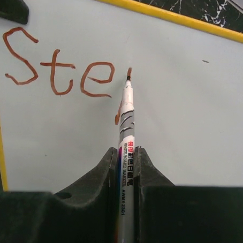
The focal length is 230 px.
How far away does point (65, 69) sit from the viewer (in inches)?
8.12

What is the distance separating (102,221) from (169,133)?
7.25 inches

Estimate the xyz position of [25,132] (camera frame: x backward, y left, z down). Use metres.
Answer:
(-0.250, 0.100, 0.011)

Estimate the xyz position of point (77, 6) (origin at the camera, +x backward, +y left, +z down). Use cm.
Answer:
(-17.4, 3.2, -8.4)

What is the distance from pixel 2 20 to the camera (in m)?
0.182

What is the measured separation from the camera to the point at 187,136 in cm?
24.5

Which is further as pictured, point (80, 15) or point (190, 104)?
point (190, 104)

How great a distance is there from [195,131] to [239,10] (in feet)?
1.333

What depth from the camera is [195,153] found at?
259mm

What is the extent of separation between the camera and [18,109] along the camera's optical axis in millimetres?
233

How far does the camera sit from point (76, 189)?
0.264ft

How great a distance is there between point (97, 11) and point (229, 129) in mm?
170

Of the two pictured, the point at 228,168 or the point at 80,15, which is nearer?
the point at 80,15

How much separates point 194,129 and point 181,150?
1.24 inches

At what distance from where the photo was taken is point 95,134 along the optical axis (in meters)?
0.250

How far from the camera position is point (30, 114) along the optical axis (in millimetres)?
237

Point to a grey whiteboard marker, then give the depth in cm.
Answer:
(127,156), 13.5 cm

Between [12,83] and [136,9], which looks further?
[12,83]
